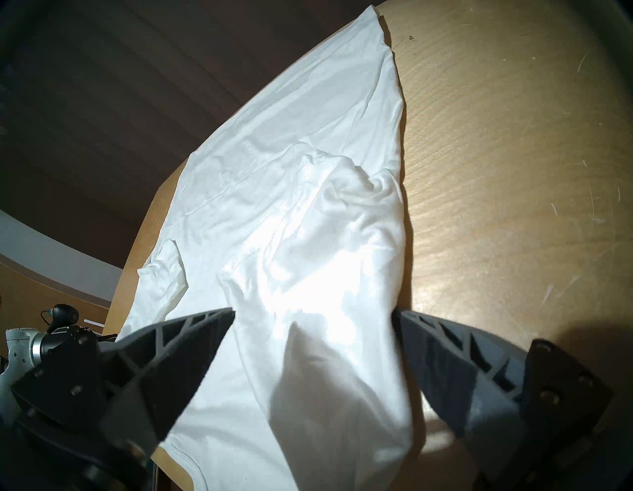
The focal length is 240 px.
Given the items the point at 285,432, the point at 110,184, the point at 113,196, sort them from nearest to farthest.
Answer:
the point at 285,432 → the point at 110,184 → the point at 113,196

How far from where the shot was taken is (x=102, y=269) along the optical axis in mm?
1251

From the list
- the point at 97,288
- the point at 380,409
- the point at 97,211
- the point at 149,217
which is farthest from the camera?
the point at 97,211

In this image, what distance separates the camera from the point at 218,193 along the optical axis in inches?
13.38

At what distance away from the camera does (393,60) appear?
21.0 cm

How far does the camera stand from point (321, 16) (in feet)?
2.259

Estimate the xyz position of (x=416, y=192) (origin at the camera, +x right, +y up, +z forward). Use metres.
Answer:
(0.062, 0.030, 0.140)

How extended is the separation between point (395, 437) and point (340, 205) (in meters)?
0.112

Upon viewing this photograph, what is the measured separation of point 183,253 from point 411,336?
0.331m

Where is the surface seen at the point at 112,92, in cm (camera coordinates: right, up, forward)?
(-96.3, 72.9, 93.5)

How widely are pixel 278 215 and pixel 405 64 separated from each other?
0.602 feet

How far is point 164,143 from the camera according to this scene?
1.232 metres

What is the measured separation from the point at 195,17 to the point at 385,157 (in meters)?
1.030

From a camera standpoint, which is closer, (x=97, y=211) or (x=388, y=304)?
(x=388, y=304)

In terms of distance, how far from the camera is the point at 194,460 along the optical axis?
0.152m

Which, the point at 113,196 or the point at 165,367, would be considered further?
the point at 113,196

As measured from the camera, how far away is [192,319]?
8.8cm

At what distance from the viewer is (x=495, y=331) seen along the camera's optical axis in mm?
88

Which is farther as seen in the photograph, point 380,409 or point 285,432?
point 285,432

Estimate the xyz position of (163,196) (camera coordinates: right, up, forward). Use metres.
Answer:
(-0.397, 0.124, 0.607)

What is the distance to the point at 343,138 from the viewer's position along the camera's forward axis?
0.204 meters

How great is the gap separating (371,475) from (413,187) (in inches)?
5.86

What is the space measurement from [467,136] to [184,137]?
4.604 feet
